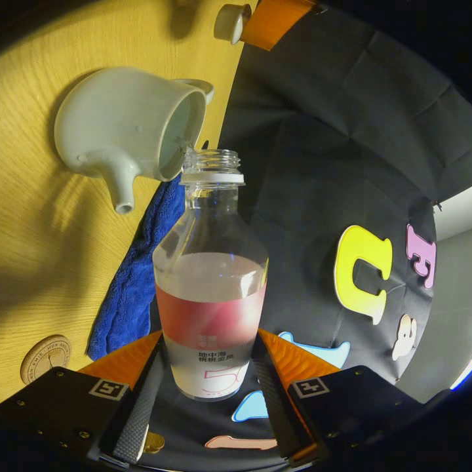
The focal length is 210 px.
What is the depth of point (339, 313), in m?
0.480
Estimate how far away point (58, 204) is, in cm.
12.9
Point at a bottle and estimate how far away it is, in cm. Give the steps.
Location: (210, 256)
Endpoints: (154, 272), (266, 278)
Span in the image = √((266 − 154)² + (278 − 272)²) = 112 px
Actual span ≈ 5.1 cm
Distance from the camera = focal length × actual span ÷ span in the image = 210 × 5.1 ÷ 112 = 9.6 cm
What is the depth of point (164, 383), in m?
0.399
